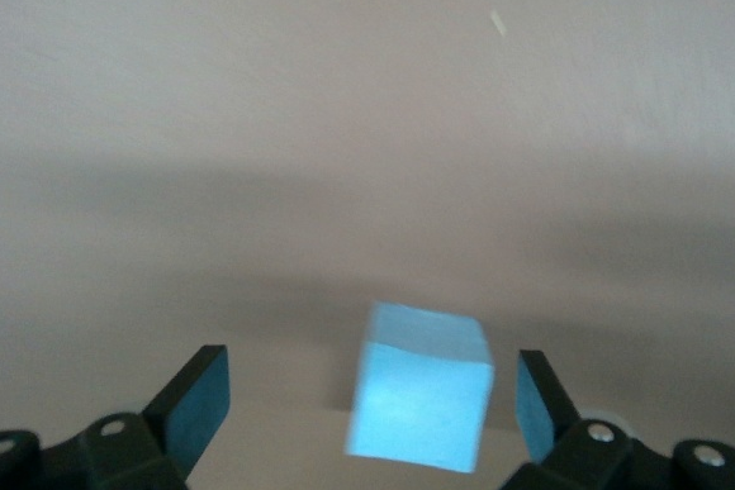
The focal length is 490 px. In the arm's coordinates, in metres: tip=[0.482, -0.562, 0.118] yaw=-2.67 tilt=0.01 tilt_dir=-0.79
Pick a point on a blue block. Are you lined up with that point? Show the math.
Blue block: pixel (420, 403)
Spot straight below the gripper: (379, 339)
Error right in the picture ≈ 0.015 m
Error up in the picture ≈ -0.025 m
Picture right, in the arm's axes = (cos(yaw), sin(yaw)) = (cos(-2.67), sin(-2.67)) = (-0.891, -0.454)
Picture up, in the arm's axes = (-sin(yaw), cos(yaw)) = (0.454, -0.891)
Move = error right × picture right + error up × picture up = 0.015 × (-0.891, -0.454) + (-0.025) × (0.454, -0.891) = (-0.025, 0.015) m
Goal = tip + move = (0.482, -0.562) + (-0.025, 0.015) = (0.457, -0.547) m
Length of the move = √((-0.025)² + 0.015²) = 0.029 m
Lined up (within 0.02 m)? 0.029 ≥ 0.02, so no
